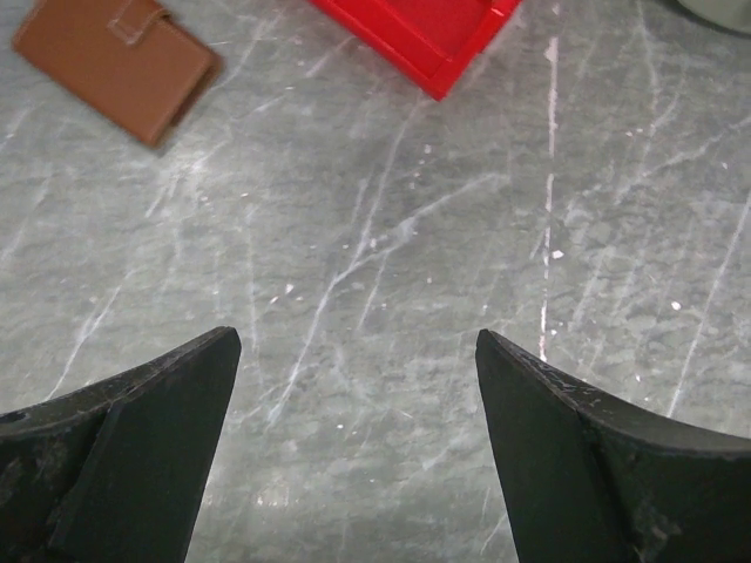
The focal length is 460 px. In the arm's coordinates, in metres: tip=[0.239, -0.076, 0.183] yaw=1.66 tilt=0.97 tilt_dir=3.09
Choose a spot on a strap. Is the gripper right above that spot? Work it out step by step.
Strap: at (129, 32)
Going straight down, the gripper lands at: (331, 332)
Error right in the image ~ -0.133 m
Error up in the image ~ 0.191 m
Image right, in the arm's axes = (cos(yaw), sin(yaw)) = (cos(1.66), sin(1.66)) = (-0.089, 0.996)
Image up, in the arm's axes = (-sin(yaw), cos(yaw)) = (-0.996, -0.089)
Move = error right * image right + error up * image up = -0.133 * (-0.089, 0.996) + 0.191 * (-0.996, -0.089) = (-0.178, -0.149) m
Target = tip + move = (0.239, -0.076) + (-0.178, -0.149) = (0.061, -0.225) m
Length of the move = sqrt((-0.178)**2 + (-0.149)**2) = 0.232 m
Lined up (within 0.02 m)? 0.232 >= 0.02, so no
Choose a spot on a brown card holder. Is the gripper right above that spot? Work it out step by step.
Brown card holder: at (119, 53)
Going straight down, the gripper lands at: (331, 332)
Error right in the image ~ -0.139 m
Error up in the image ~ 0.177 m
Image right, in the arm's axes = (cos(yaw), sin(yaw)) = (cos(1.66), sin(1.66)) = (-0.089, 0.996)
Image up, in the arm's axes = (-sin(yaw), cos(yaw)) = (-0.996, -0.089)
Move = error right * image right + error up * image up = -0.139 * (-0.089, 0.996) + 0.177 * (-0.996, -0.089) = (-0.164, -0.154) m
Target = tip + move = (0.239, -0.076) + (-0.164, -0.154) = (0.075, -0.230) m
Length of the move = sqrt((-0.164)**2 + (-0.154)**2) = 0.225 m
Lined up (within 0.02 m)? 0.225 >= 0.02, so no
